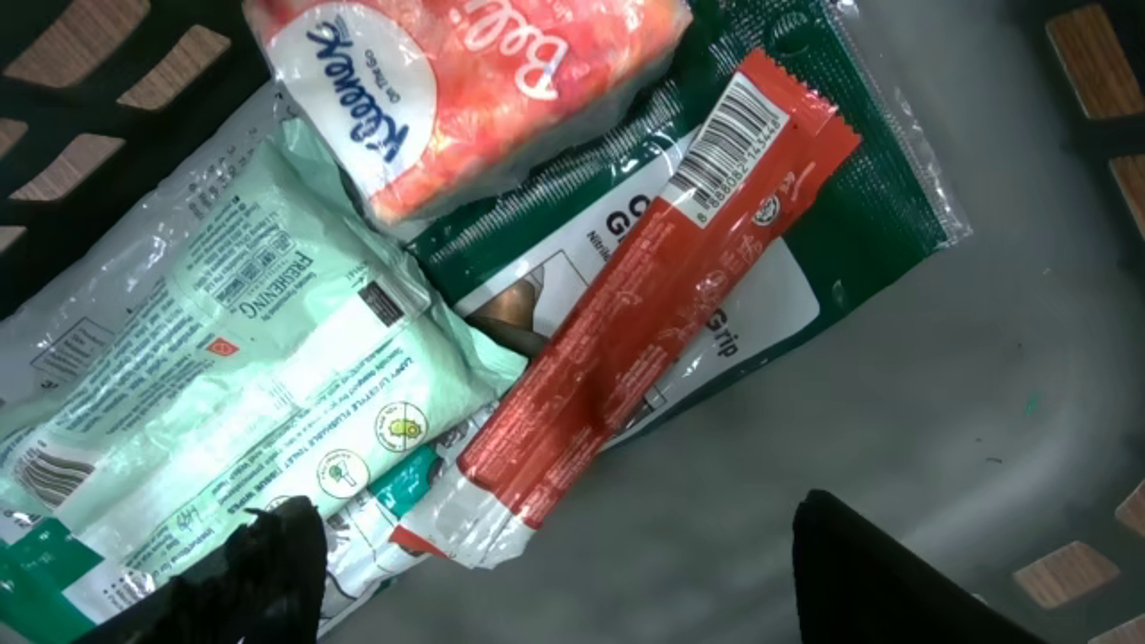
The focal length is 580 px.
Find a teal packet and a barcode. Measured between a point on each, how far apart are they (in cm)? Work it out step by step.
Teal packet: pixel (514, 253), depth ~ 14.7 cm
Barcode: pixel (745, 124), depth ~ 12.8 cm
Difference in the image plane ~ 5.9 cm
Depth difference = 14.7 - 12.8 = 1.9 cm
Distance = sqrt(difference in the image plane**2 + depth difference**2) = sqrt(5.9**2 + 1.9**2) = 6.2 cm
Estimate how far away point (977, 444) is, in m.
0.170
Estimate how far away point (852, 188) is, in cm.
14.5
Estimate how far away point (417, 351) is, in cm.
14.1
